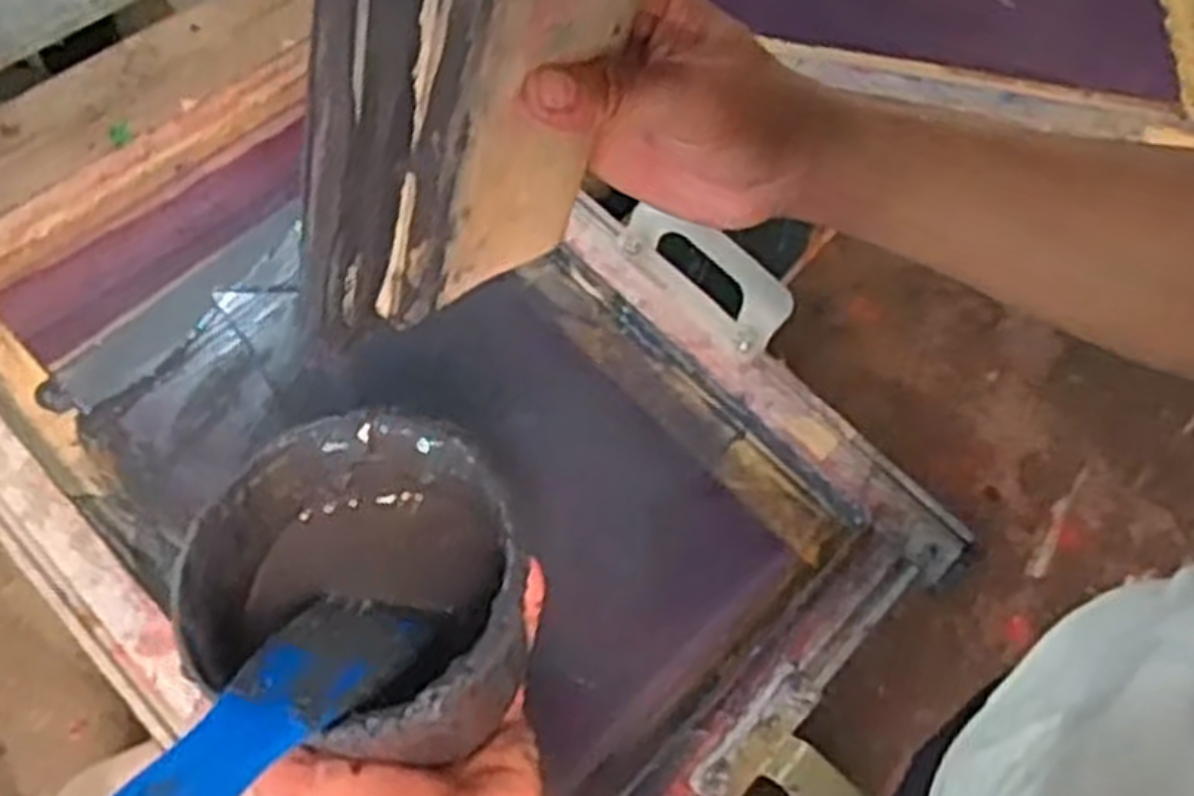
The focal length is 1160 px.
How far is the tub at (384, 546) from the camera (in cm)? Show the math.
Edges: (170, 596), (526, 596)
True span: about 12.6 cm
Span in pixels = 526 - 170 = 356 px
Distance from the camera = focal length * true span / span in pixels = 1160 * 12.6 / 356 = 41.1 cm
